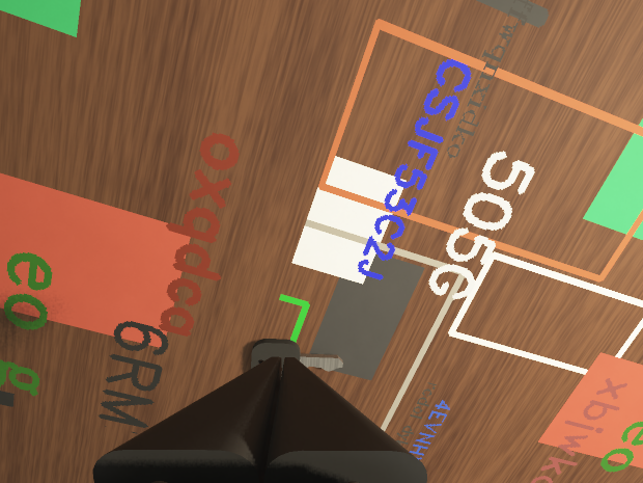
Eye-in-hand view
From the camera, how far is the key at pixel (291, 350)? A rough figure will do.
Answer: Roughly 0.20 m
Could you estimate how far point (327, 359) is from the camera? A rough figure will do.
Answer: Roughly 0.21 m
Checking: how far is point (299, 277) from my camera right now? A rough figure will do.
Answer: Roughly 0.19 m
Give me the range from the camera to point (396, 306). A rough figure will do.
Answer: Roughly 0.20 m
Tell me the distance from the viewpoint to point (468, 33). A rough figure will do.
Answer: Roughly 0.16 m
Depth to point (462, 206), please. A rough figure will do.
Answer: Roughly 0.18 m
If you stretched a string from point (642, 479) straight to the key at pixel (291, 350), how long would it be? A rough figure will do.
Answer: Roughly 0.25 m
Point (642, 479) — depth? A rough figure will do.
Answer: Roughly 0.26 m
